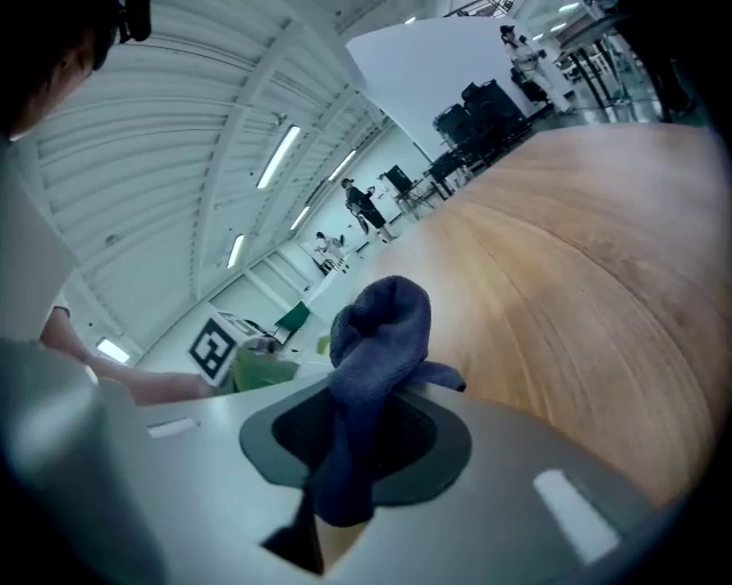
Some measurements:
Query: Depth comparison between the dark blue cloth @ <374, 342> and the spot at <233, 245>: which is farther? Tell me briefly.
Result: The spot at <233, 245> is more distant.
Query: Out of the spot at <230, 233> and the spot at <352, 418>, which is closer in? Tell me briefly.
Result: The spot at <352, 418>, I think.
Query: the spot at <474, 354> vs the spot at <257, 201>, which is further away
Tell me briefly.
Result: That would be the spot at <257, 201>.
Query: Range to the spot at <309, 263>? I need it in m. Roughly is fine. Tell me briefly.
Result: Depth: 6.1 m.
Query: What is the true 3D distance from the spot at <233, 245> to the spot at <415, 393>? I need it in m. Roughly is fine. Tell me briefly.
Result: Somewhere around 4.4 m.
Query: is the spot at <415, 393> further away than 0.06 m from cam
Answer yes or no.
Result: Yes.
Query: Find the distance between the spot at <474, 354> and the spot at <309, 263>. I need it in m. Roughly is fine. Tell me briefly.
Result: Straight line: 6.4 m.
